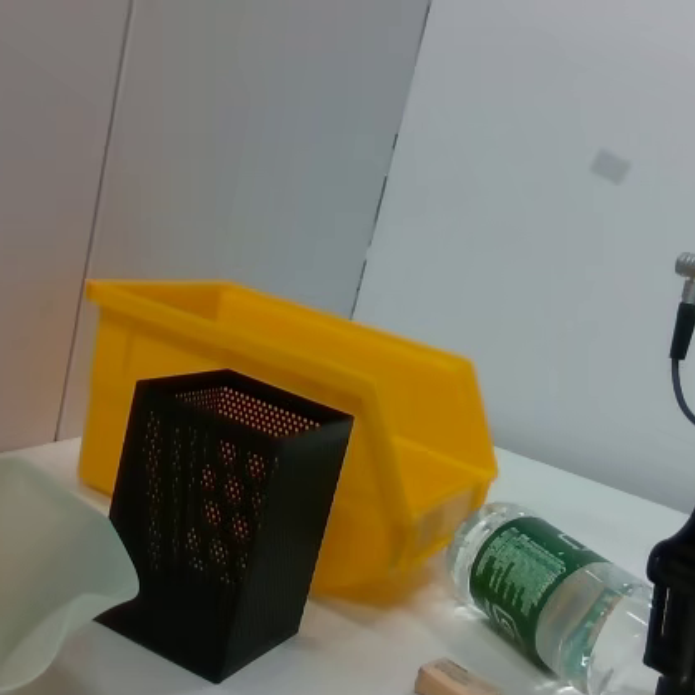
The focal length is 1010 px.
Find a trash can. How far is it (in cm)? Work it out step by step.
Position in the image: (289, 398)
Endpoints: (175, 662), (251, 378)
Size in the image = sqrt((251 - 175)^2 + (662 - 378)^2) = 294 px
Actual size: about 13.3 cm
Distance from the camera = focal length * actual size / size in the image = 1010 * 13.3 / 294 = 45.7 cm
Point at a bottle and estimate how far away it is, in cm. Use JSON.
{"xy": [548, 596], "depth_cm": 47.9}
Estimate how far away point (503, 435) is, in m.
0.959
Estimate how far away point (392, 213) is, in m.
0.976
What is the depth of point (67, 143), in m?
0.586
